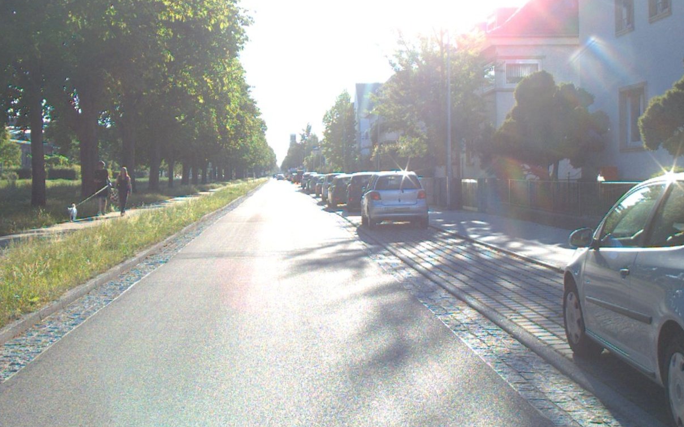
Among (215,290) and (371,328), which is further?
(215,290)

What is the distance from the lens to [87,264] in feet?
45.5

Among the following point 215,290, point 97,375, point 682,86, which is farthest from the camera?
point 682,86

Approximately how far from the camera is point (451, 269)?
581 inches

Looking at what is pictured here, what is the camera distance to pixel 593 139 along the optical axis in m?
27.3

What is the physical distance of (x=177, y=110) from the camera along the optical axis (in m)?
56.3

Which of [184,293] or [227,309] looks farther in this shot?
[184,293]

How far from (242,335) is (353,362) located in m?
1.50

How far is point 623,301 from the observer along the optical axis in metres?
6.38

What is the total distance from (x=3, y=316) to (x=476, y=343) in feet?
15.2

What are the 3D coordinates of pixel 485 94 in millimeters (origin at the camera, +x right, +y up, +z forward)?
(6691, 5317, 42696)

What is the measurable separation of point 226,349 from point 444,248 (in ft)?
37.3

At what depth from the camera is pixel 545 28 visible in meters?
41.2

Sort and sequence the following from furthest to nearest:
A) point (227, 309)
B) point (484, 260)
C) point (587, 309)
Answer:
point (484, 260)
point (227, 309)
point (587, 309)

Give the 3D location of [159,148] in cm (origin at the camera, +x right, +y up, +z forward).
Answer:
(-1246, 424, 6164)

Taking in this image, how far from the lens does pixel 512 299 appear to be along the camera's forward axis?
11.0 m

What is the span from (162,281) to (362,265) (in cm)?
381

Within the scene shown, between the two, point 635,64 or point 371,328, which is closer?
point 371,328

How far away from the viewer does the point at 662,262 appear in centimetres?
562

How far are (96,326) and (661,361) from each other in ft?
18.3

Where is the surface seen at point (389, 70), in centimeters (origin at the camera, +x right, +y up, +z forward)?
(221, 641, 4291)

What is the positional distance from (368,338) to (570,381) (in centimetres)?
213

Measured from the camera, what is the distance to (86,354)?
7593 millimetres
